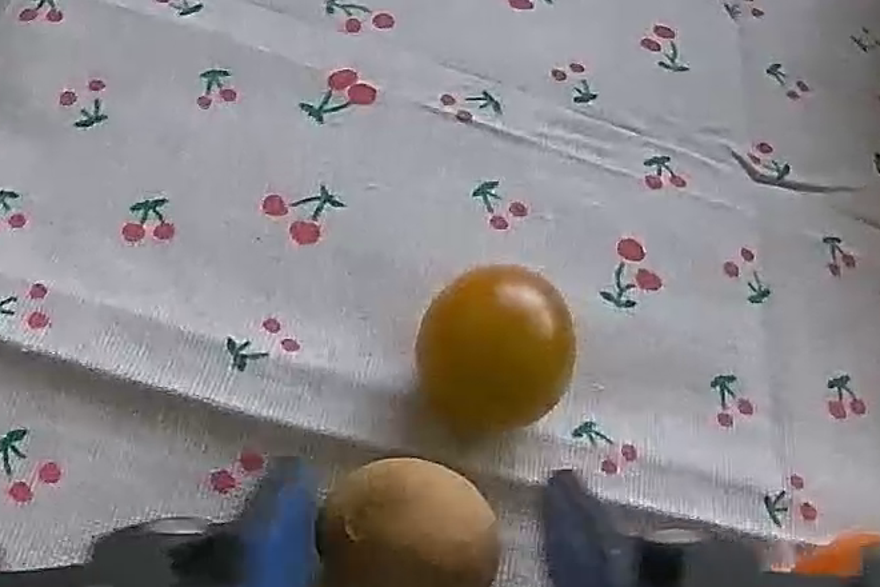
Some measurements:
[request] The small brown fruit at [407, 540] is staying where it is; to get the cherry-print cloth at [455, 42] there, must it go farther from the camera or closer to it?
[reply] closer
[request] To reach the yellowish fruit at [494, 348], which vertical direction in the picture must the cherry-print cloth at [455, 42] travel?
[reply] down
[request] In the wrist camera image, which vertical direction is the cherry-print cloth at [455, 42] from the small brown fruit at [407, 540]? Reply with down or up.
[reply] up
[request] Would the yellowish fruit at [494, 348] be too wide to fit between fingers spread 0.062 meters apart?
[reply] no
